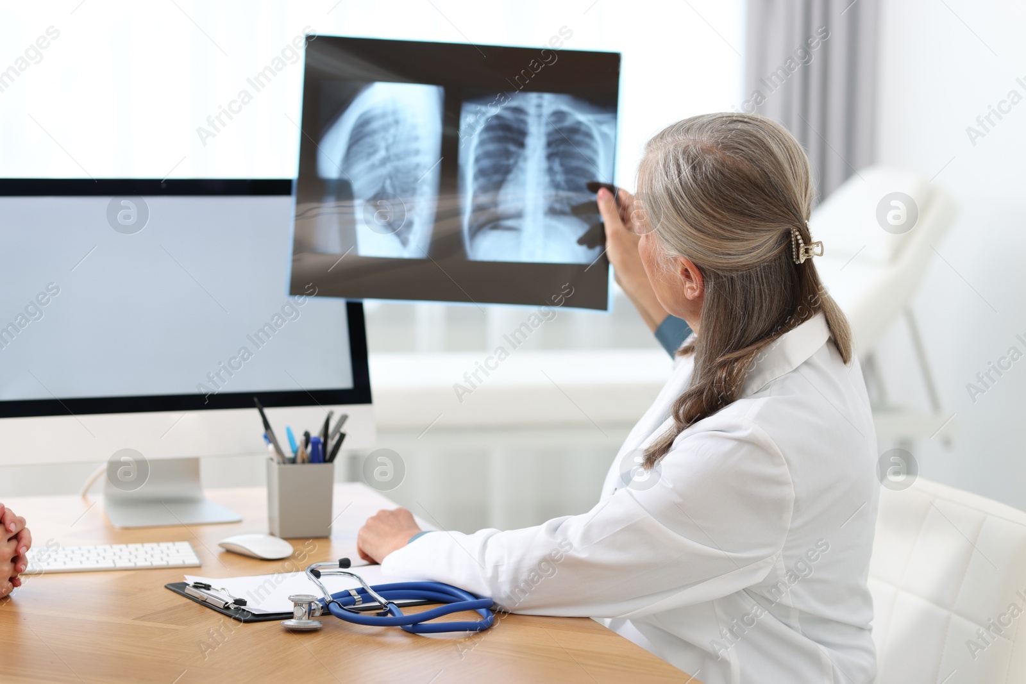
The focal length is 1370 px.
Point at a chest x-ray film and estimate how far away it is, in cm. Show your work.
Pixel: (454, 171)
Edge pixels: (301, 174), (612, 168)
Apparent size = √((612 - 301)² + (174 - 168)²) = 311 px
Actual size ≈ 47.2 cm
Depth = focal length · actual size / apparent size = 1370 · 47.2 / 311 = 207.9 cm
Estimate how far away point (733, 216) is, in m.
1.643
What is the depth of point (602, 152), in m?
2.088
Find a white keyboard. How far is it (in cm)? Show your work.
Pixel: (113, 558)
Edge pixels: (29, 560), (195, 554)
Apparent size = √((195 - 29)² + (560 - 554)²) = 166 px
Actual size ≈ 21.7 cm
Depth = focal length · actual size / apparent size = 1370 · 21.7 / 166 = 179.1 cm
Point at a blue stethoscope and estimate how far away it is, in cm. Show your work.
Pixel: (386, 603)
Edge pixels: (290, 597), (490, 611)
Apparent size = √((490 - 290)² + (611 - 597)²) = 200 px
Actual size ≈ 23.3 cm
Depth = focal length · actual size / apparent size = 1370 · 23.3 / 200 = 159.6 cm
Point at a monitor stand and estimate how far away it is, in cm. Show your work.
Pixel: (165, 499)
Edge pixels: (104, 499), (239, 515)
Apparent size = √((239 - 104)² + (515 - 499)²) = 136 px
Actual size ≈ 20.4 cm
Depth = focal length · actual size / apparent size = 1370 · 20.4 / 136 = 205.5 cm
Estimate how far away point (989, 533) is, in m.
1.704
